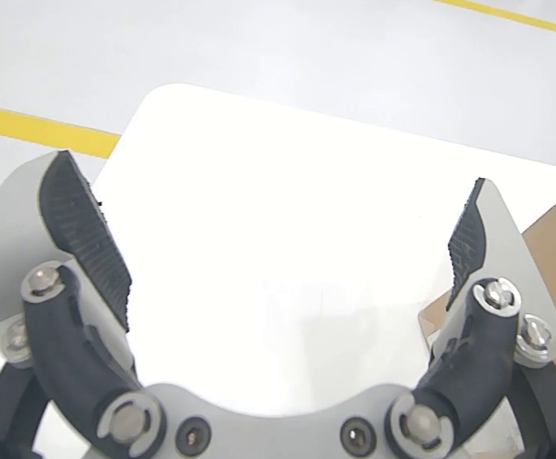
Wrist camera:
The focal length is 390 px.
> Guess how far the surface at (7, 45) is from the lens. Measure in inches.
Depth: 54.3 inches.
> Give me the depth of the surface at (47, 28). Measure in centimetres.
That's 144.8 centimetres.
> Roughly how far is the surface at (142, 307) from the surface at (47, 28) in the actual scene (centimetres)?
approx 158.7 centimetres
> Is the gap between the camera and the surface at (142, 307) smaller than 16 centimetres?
no
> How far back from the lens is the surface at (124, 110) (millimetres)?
1304 millimetres, roughly.
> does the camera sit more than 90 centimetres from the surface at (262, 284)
no
